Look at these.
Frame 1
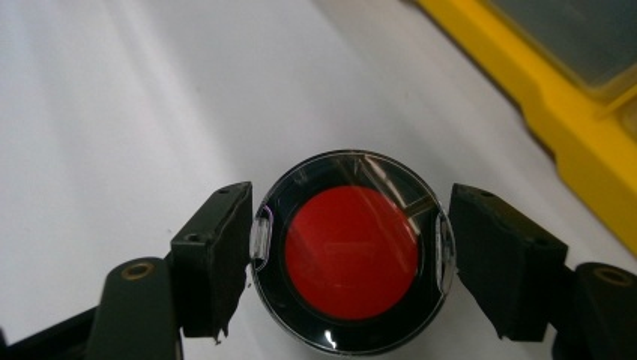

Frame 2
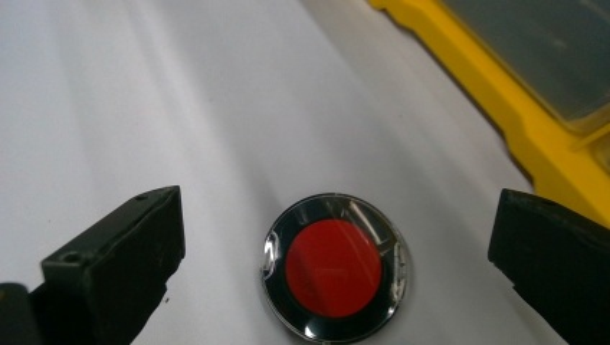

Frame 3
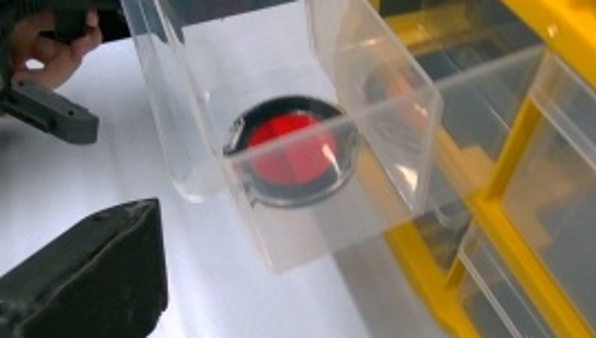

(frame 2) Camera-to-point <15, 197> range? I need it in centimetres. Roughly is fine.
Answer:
16 cm
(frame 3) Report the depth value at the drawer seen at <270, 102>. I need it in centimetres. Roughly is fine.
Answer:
23 cm
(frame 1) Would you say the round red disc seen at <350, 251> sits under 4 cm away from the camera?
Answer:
no
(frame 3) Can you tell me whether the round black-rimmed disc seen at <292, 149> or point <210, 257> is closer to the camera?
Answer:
the round black-rimmed disc seen at <292, 149>
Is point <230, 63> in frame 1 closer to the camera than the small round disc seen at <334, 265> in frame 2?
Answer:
no
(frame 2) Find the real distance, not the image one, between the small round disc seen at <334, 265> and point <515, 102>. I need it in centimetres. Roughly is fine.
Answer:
11 cm
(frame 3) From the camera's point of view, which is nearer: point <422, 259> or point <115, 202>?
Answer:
point <422, 259>
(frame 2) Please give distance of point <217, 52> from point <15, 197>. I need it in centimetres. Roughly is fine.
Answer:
13 cm
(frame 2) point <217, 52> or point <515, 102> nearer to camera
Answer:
point <515, 102>
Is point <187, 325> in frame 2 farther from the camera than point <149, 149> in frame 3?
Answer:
no
